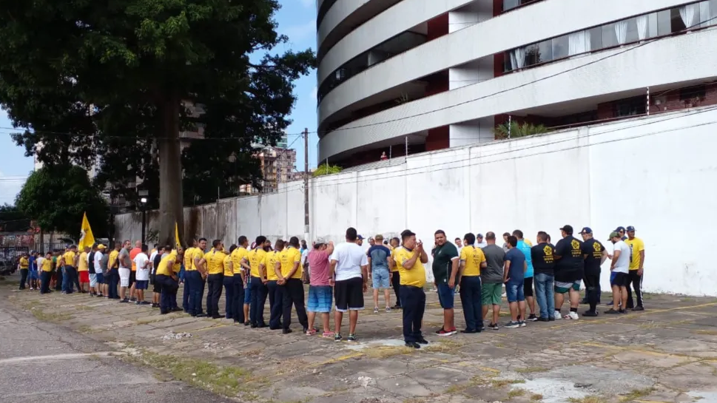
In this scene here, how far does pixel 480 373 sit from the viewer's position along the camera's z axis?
873cm

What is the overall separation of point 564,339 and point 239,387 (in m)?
5.30

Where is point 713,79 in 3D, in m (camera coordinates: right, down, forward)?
(11.71, -4.03, 22.64)

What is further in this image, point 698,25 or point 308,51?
point 308,51

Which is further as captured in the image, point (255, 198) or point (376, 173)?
point (255, 198)

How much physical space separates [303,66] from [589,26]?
55.7 feet

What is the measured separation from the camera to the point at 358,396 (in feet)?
26.4

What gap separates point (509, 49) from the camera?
28.1 metres

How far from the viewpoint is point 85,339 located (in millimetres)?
13179

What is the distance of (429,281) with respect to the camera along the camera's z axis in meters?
24.6

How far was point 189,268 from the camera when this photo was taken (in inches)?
607

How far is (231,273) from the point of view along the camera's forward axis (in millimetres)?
14206

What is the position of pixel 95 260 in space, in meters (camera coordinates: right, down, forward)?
(-8.37, 1.88, 21.75)

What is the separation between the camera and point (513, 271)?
12.3 metres

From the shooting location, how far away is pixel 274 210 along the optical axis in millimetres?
32051

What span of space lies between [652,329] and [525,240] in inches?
166

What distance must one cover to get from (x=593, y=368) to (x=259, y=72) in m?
31.2

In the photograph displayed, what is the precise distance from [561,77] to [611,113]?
2.32 meters

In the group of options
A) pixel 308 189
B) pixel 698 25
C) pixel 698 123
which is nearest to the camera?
pixel 698 123

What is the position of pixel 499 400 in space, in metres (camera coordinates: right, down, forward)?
(1.55, 2.20, 7.57)

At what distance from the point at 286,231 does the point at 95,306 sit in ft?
41.0

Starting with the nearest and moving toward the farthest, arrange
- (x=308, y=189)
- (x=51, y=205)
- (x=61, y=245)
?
(x=308, y=189) < (x=51, y=205) < (x=61, y=245)
